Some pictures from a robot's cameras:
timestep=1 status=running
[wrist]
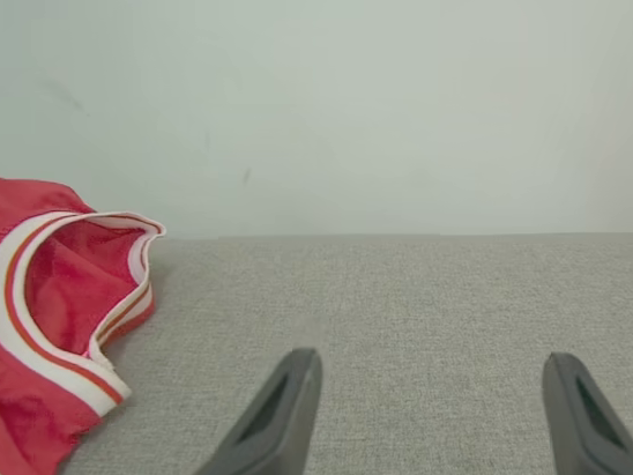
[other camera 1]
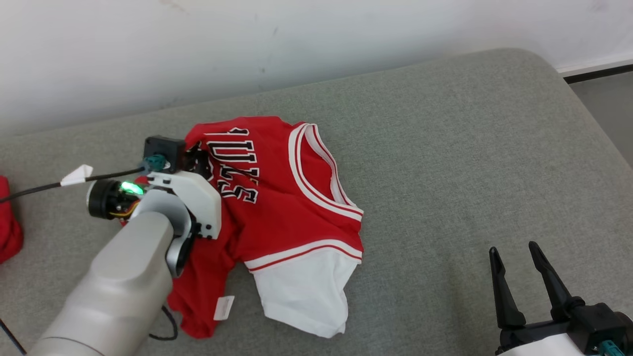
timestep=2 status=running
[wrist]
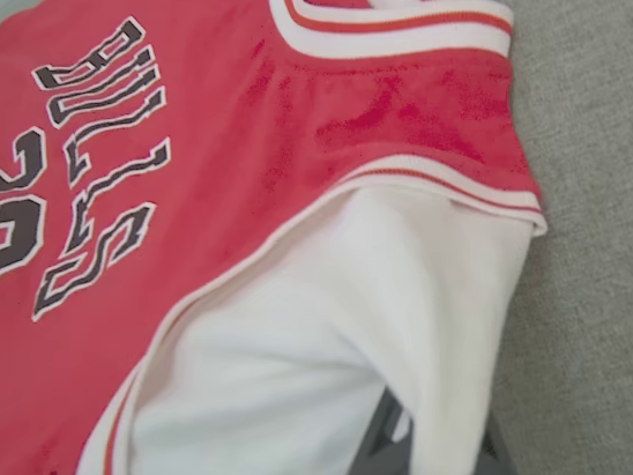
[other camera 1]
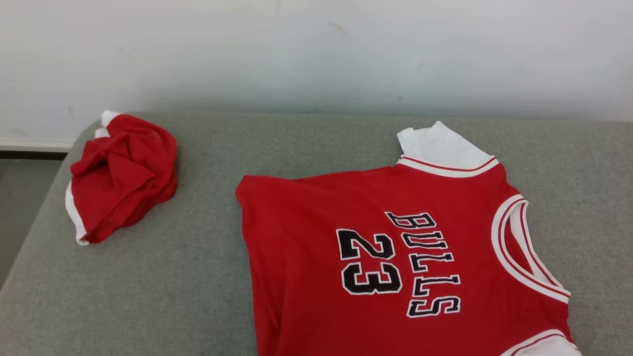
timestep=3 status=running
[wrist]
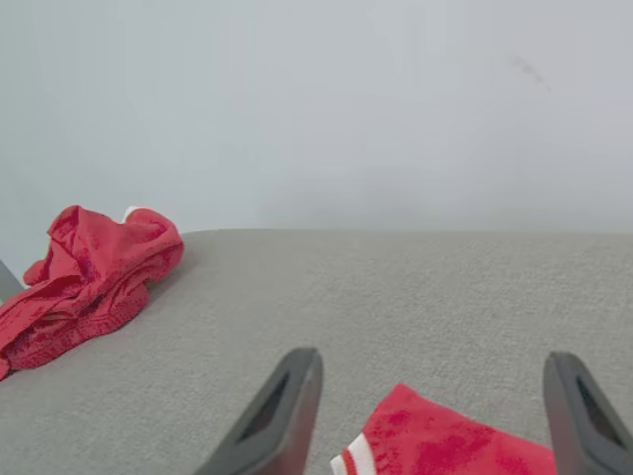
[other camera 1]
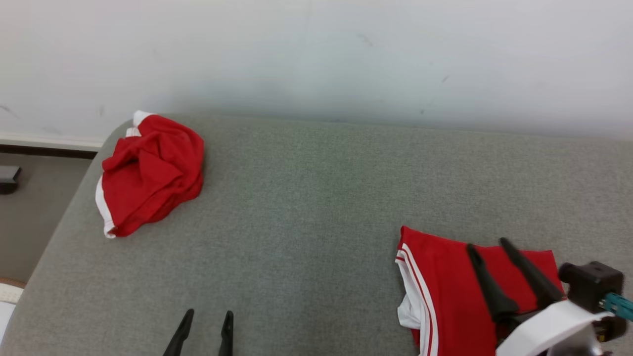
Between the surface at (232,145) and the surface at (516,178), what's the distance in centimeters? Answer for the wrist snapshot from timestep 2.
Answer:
About 10.4 cm.
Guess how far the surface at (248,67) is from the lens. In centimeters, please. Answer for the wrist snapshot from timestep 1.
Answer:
Approximately 58.3 cm.
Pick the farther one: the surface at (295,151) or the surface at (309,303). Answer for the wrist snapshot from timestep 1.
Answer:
Looks like the surface at (295,151).
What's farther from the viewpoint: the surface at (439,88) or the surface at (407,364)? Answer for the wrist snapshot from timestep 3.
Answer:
I think the surface at (439,88).
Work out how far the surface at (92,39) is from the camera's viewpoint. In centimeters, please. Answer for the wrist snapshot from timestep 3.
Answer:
Estimated at 79.0 cm.
